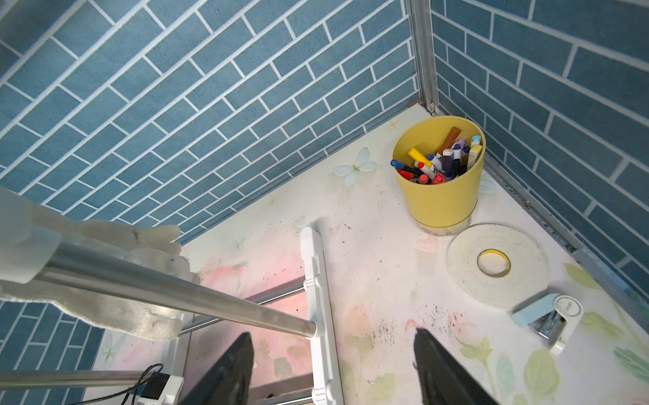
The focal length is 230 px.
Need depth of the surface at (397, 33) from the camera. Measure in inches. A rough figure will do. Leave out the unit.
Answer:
20
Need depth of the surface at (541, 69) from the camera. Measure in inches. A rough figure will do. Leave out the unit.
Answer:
11
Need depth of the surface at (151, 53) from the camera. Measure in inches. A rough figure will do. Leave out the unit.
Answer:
17
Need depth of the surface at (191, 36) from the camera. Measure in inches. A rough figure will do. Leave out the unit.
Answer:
16
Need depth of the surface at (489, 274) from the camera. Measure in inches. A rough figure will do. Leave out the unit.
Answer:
13
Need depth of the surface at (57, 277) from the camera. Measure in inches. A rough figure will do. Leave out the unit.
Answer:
5
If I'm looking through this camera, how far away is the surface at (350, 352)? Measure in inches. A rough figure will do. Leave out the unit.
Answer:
15
